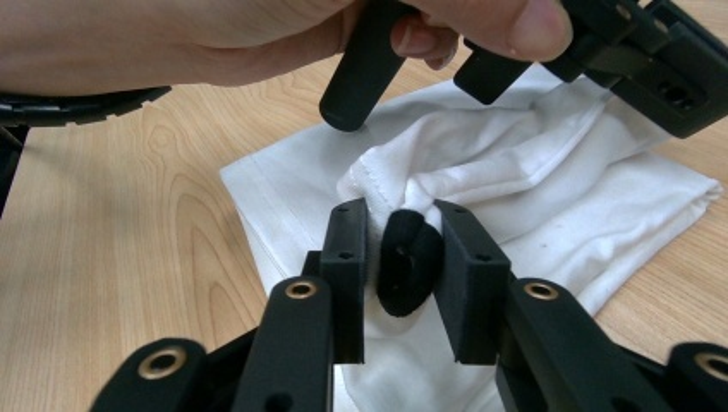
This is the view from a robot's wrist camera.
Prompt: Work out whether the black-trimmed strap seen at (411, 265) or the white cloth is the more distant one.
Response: the white cloth

